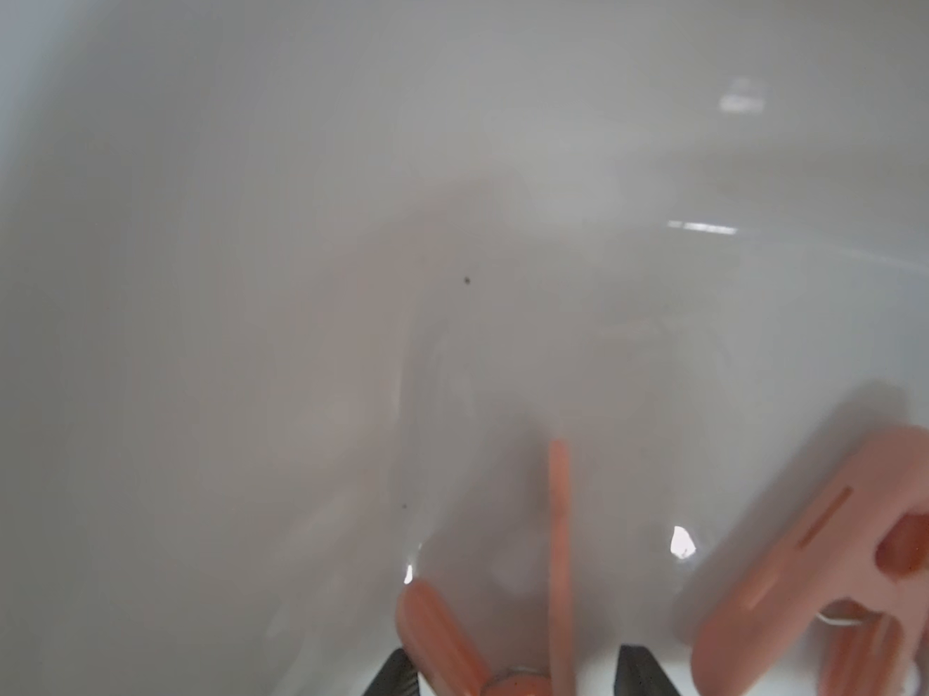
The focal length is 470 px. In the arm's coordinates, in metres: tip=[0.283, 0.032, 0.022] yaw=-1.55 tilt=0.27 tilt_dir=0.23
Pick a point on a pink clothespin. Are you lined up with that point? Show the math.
Pink clothespin: pixel (520, 688)
Where the gripper would land: (519, 668)
Error right in the image ≈ 0.001 m
Error up in the image ≈ -0.002 m
Image right, in the arm's axes = (cos(yaw), sin(yaw)) = (cos(-1.55), sin(-1.55)) = (0.021, -1.000)
Image up, in the arm's axes = (-sin(yaw), cos(yaw)) = (1.000, 0.021)
Move = error right · image right + error up · image up = 0.001 · (0.021, -1.000) + (-0.002) · (1.000, 0.021) = (-0.002, -0.001) m
New position = tip + move = (0.283, 0.032) + (-0.002, -0.001) = (0.281, 0.031) m
Distance to move = √((-0.002)² + (-0.001)²) = 0.002 m
Lined up (within 0.02 m)? 0.002 < 0.02, so yes
